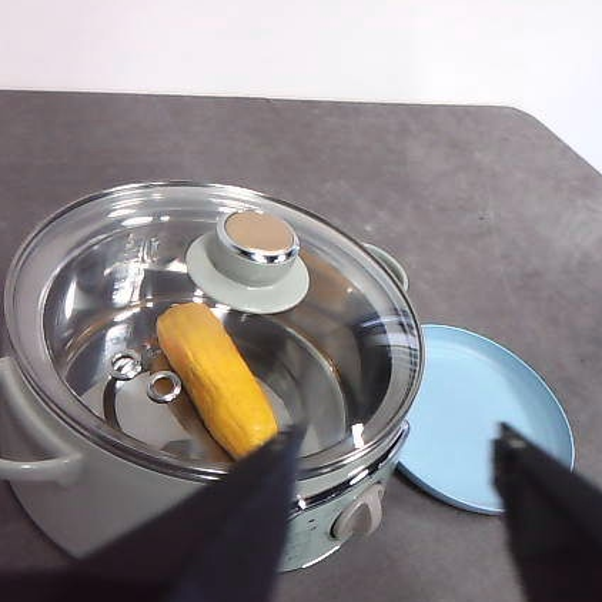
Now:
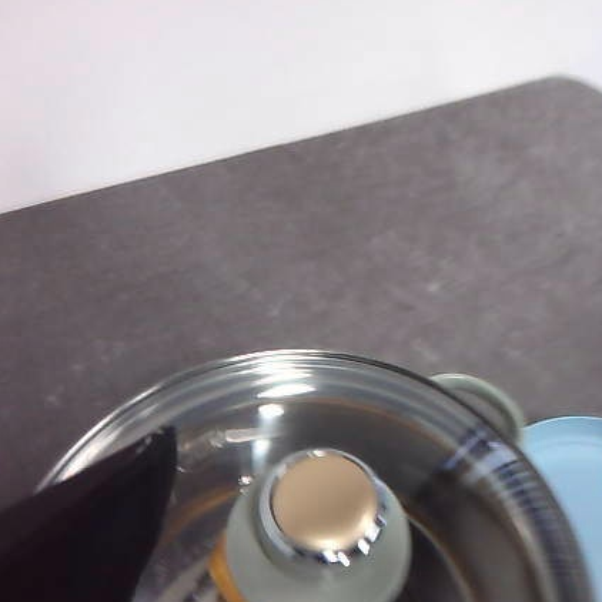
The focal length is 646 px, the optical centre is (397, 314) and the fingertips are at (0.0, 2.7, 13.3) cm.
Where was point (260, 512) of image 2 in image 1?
[217, 229]
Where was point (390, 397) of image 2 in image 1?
[311, 241]
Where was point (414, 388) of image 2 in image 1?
[334, 240]
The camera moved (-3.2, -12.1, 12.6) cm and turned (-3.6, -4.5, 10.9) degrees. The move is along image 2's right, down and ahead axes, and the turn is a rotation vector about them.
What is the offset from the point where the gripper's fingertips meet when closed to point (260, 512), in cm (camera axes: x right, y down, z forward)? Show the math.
Same point in image 1: (217, 229)
Lens distortion: small
With the camera's turn undone = (217, 229) rotated by (3.6, 4.5, -10.9) degrees = (253, 220)
Parallax in y = 220 − 512 = -292 px
Pixels from centre = 220 − 314 = -94 px
Depth = (focal length × move down − pixels from centre × move ahead) / parallax = (646 × (-12.1) − (-94) × 12.6) / (-292) = (-7816.6 − (-1184.4)) / (-292) = -6632.2 / (-292) = 22.7 cm
Right of the camera = (x − centre x) × depth / focal length = (260 − 397) × 22.7 / 646 = -4.8 cm
Down from the camera = (y − centre y) × depth / focal length = (512 − 314) × 22.7 / 646 = 7.0 cm
Offset = (right, down, depth) − fingertips = (-4.8, 7.0, 22.7) − (0.0, 2.7, 13.3) = (-4.8, 4.3, 9.4) cm
Is that point where the fingertips would close? no
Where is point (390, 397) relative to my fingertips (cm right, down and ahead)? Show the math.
Same point in image 1: (311, 241)
Lens distortion: small
With the camera's turn undone = (311, 241) rotated by (3.6, 4.5, -10.9) degrees = (345, 213)
Parallax in y = 213 − 397 = -184 px
Pixels from centre = 213 − 314 = -101 px
Depth = (focal length × move down − pixels from centre × move ahead) / parallax = (646 × (-12.1) − (-101) × 12.6) / (-184) = (-7816.6 − (-1272.6)) / (-184) = -6544 / (-184) = 35.6 cm
Right of the camera = (x − centre x) × depth / focal length = (390 − 397) × 35.6 / 646 = -0.4 cm
Down from the camera = (y − centre y) × depth / focal length = (397 − 314) × 35.6 / 646 = 4.6 cm
Offset = (right, down, depth) − fingertips = (-0.4, 4.6, 35.6) − (0.0, 2.7, 13.3) = (-0.4, 1.9, 22.3) cm
Is that point where the fingertips would close? no
